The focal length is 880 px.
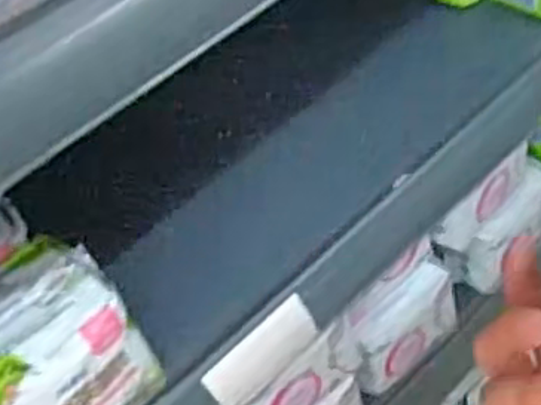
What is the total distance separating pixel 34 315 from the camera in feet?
1.630

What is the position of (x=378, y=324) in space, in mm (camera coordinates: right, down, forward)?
(90, 101, 715)

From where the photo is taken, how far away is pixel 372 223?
0.598m

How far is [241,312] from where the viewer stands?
1.894 feet

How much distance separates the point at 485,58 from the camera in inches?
26.53

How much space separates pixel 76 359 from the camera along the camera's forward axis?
48.1cm

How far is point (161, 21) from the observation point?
0.411 meters

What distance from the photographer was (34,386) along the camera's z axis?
47.3 centimetres

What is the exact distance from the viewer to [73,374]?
0.484m

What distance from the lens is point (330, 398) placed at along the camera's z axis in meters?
0.694
